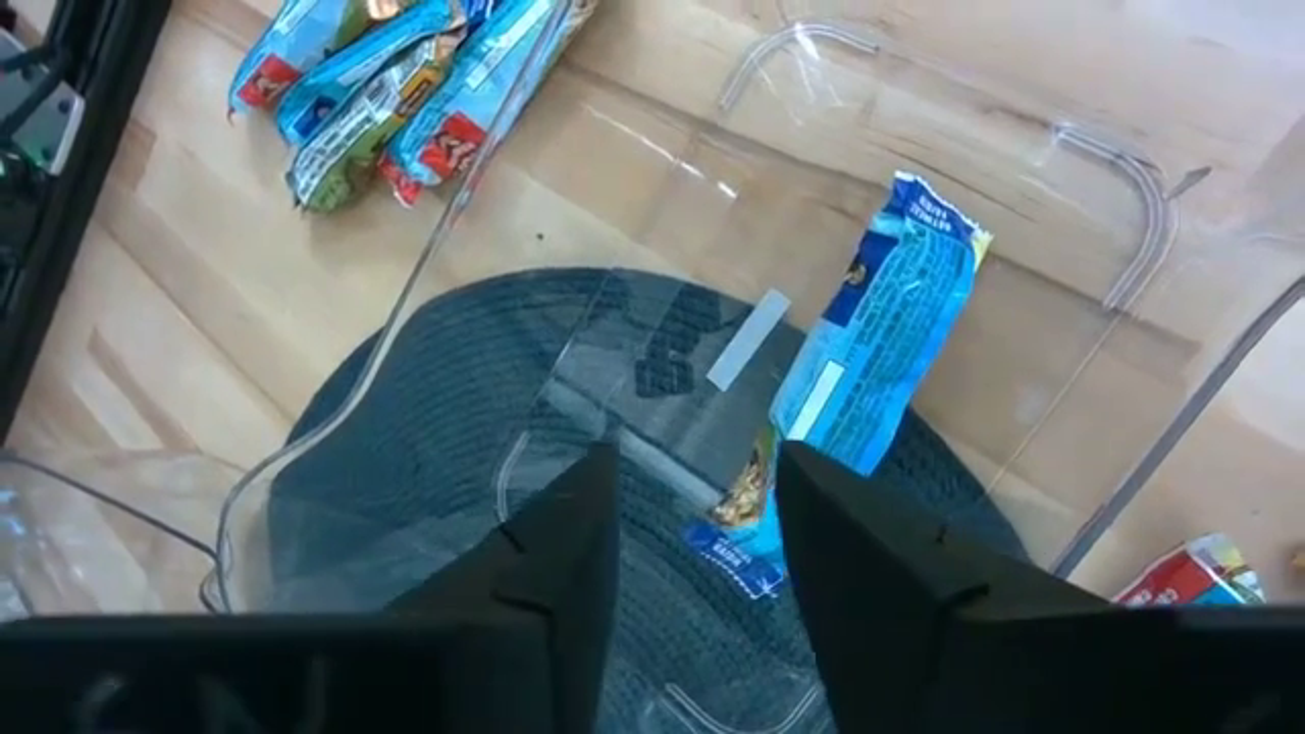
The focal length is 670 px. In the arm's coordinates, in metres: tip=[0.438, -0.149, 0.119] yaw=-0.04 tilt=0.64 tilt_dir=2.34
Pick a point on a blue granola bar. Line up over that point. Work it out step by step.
Blue granola bar: pixel (881, 329)
Where the gripper would land: (856, 445)
Error right in the image ≈ 0.013 m
Error up in the image ≈ 0.034 m
Image right, in the arm's axes = (cos(yaw), sin(yaw)) = (cos(-0.04), sin(-0.04)) = (0.999, -0.040)
Image up, in the arm's axes = (-sin(yaw), cos(yaw)) = (0.040, 0.999)
Move = error right * image right + error up * image up = 0.013 * (0.999, -0.040) + 0.034 * (0.040, 0.999) = (0.014, 0.033) m
New position = tip + move = (0.438, -0.149) + (0.014, 0.033) = (0.452, -0.116) m
Length of the move = sqrt(0.014^2 + 0.033^2) = 0.036 m
Lined up to begin with (within 0.02 m)? 0.036 >= 0.02, so no
